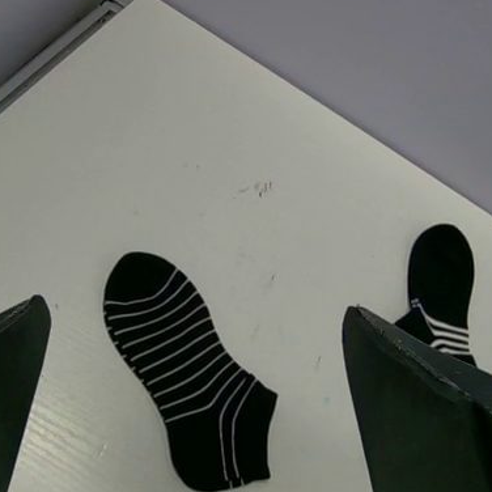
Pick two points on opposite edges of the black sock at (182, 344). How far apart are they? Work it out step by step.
True span ≈ 20.5 cm
Edge pixels: (138, 253), (250, 482)
Span in the image = √((250 − 138)² + (482 − 253)²) = 255 px
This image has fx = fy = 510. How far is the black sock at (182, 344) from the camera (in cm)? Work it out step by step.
Depth = focal length × true span ÷ span in the image = 510 × 20.5 ÷ 255 = 41.0 cm
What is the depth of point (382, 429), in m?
0.115
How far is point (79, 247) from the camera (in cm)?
43.9
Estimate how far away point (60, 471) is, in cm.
35.6
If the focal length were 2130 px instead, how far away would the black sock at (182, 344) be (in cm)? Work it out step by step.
Depth = focal length × true span ÷ span in the image = 2130 × 20.5 ÷ 255 = 171.2 cm
